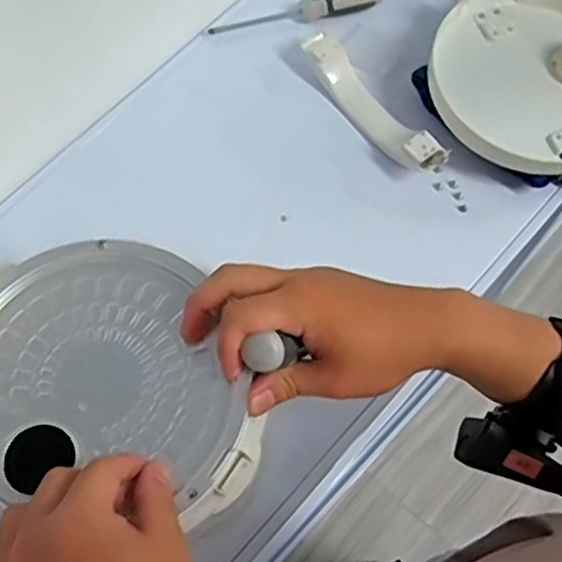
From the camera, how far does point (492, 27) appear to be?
0.724m

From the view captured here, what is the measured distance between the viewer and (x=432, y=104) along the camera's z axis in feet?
2.294

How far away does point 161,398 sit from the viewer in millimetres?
425

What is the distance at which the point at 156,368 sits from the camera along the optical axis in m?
0.432

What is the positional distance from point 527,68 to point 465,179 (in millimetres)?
130

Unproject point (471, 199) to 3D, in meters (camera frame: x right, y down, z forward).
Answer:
(0.189, -0.081, 0.697)

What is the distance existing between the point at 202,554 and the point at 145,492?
42.95 inches

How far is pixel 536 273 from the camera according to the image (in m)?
1.790

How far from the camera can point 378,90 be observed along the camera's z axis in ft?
2.431

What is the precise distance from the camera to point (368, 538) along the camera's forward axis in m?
1.493

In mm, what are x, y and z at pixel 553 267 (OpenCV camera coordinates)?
(700, -34, 1781)

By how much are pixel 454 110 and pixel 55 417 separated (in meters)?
0.463

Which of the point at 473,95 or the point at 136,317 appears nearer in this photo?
the point at 136,317

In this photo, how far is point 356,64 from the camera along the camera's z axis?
0.753 meters

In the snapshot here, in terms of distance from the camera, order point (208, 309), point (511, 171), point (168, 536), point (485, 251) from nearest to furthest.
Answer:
1. point (168, 536)
2. point (208, 309)
3. point (511, 171)
4. point (485, 251)

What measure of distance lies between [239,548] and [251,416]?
1099 millimetres

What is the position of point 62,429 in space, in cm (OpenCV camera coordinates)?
(-13.1, 8.9, 41.7)

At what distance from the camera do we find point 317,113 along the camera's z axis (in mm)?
735

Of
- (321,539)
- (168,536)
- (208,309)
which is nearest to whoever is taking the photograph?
(168,536)

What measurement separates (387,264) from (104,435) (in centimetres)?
43.2

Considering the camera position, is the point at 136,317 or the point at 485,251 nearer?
the point at 136,317

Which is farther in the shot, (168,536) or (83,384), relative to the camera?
(83,384)

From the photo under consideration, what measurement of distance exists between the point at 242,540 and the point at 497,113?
105.4cm
